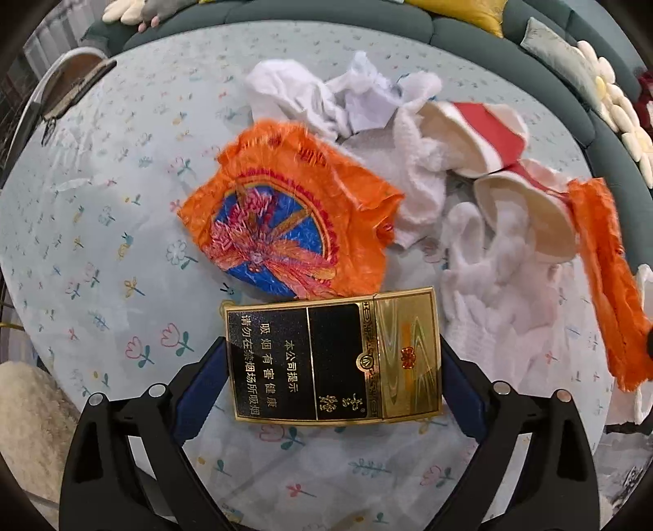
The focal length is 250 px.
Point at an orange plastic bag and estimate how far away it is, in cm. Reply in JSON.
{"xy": [289, 216], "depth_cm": 12.5}
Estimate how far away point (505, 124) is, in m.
0.146
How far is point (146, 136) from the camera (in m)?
0.175
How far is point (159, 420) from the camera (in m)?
0.050
